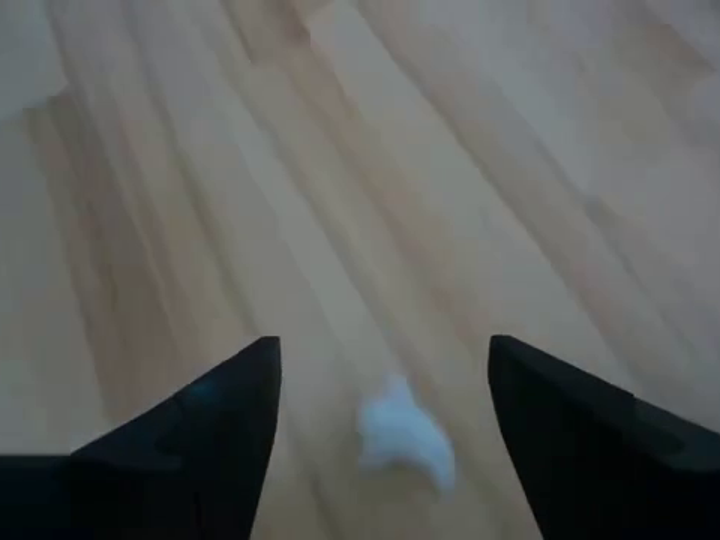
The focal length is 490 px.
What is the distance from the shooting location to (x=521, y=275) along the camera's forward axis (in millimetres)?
158

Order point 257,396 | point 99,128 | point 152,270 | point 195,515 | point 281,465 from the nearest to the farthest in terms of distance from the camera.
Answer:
point 195,515
point 257,396
point 281,465
point 152,270
point 99,128

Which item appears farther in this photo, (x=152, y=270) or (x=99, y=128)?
(x=99, y=128)

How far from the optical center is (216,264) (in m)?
0.165

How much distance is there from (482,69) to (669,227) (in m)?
0.086

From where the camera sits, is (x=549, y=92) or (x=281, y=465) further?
(x=549, y=92)

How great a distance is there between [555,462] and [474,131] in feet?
0.417

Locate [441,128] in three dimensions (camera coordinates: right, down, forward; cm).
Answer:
(2.9, -5.1, 17.9)

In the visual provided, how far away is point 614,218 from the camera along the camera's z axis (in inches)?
6.43

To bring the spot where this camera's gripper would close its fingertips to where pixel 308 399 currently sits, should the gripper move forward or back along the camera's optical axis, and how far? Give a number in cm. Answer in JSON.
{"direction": "forward", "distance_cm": 3.8}

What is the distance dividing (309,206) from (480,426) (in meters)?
0.090

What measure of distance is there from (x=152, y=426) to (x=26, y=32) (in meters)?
0.228

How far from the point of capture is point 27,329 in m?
0.161

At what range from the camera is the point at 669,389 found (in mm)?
144

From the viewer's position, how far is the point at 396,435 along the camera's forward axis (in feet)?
0.469

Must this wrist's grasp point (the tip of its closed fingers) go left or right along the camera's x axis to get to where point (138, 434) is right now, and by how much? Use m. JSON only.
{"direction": "left", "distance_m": 0.034}

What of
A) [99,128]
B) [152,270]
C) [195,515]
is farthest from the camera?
[99,128]

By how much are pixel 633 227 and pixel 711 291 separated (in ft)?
0.095

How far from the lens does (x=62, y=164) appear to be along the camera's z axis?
0.602 feet

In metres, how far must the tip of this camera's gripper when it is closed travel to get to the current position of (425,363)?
0.044

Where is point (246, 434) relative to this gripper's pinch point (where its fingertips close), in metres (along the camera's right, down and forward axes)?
(-0.024, 0.008, -0.029)

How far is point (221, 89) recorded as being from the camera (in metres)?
0.192

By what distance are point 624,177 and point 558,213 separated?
2.7 cm

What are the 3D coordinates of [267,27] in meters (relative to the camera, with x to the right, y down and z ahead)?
(-0.039, -0.101, 0.202)

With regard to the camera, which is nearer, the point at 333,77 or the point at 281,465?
the point at 281,465

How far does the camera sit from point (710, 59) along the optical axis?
183mm

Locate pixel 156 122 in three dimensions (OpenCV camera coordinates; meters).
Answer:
(-0.080, -0.058, 0.188)
